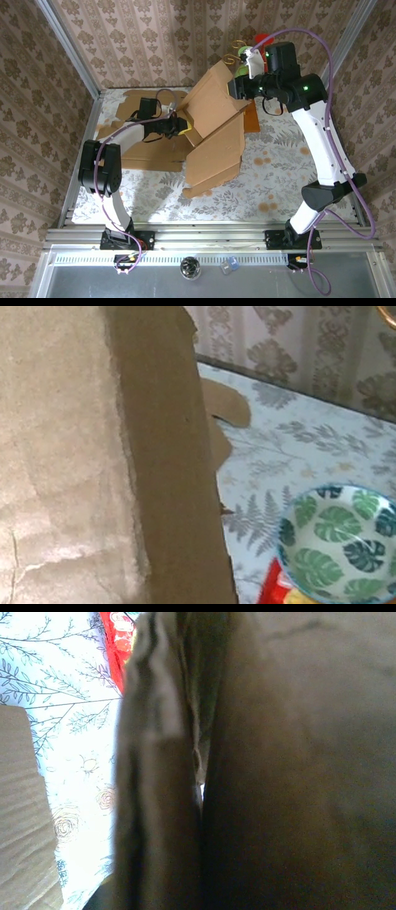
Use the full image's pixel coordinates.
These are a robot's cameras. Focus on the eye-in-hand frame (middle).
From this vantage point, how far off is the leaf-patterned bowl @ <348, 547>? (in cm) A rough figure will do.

roughly 51 centimeters

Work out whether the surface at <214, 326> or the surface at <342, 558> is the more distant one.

the surface at <214, 326>

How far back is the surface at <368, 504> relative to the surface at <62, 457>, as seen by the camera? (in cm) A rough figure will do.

roughly 41 centimeters

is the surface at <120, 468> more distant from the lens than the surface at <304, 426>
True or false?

false

